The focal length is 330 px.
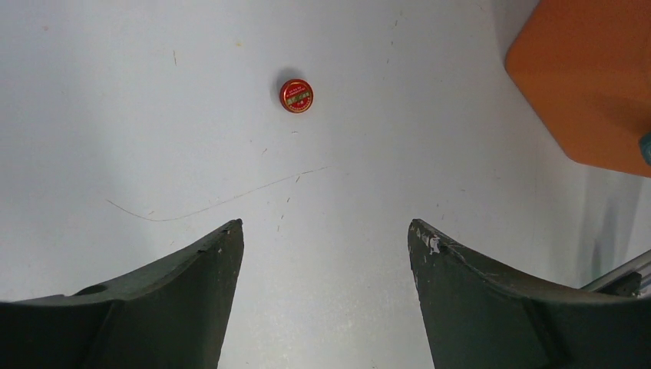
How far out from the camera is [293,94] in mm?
254

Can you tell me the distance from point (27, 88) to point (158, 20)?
0.09 meters

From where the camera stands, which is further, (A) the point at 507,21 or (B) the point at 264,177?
(A) the point at 507,21

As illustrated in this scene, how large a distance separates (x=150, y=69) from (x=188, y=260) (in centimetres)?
17.6

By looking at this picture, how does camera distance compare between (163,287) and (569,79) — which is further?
(569,79)

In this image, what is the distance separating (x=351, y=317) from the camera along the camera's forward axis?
0.35 m

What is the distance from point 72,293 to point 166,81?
165 millimetres

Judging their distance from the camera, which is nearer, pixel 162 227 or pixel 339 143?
pixel 162 227

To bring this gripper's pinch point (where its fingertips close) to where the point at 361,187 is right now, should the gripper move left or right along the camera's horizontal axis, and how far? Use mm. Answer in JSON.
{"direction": "right", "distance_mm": 33}

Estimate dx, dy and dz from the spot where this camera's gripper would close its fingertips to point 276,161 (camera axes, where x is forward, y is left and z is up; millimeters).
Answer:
(121, 40, 38)

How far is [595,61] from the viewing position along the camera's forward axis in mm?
266

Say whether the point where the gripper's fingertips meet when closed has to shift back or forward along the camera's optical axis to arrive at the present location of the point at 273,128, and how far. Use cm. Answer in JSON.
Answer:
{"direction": "forward", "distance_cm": 11.3}

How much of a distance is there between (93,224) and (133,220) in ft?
0.08

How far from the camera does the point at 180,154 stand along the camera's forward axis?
0.24m

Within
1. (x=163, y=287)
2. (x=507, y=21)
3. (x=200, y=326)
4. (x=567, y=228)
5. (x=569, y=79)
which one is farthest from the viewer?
(x=567, y=228)

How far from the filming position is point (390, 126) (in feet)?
1.00

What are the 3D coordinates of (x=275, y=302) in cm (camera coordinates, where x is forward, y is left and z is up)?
(30.4, 4.8, -10.8)

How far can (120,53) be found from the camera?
0.21 m

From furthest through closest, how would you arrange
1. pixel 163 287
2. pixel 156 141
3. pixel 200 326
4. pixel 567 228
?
1. pixel 567 228
2. pixel 156 141
3. pixel 200 326
4. pixel 163 287

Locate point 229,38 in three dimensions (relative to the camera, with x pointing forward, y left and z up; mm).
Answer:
(233, 70, 103)

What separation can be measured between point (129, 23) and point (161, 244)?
0.15m

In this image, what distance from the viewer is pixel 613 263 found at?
555mm

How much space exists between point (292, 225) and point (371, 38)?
0.17 m

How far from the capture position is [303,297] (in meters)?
0.32

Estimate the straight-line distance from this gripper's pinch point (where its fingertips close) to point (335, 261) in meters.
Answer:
0.18

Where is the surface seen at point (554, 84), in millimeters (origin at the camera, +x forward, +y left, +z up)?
(313, -217, 96)

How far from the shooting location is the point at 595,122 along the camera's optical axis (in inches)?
12.79
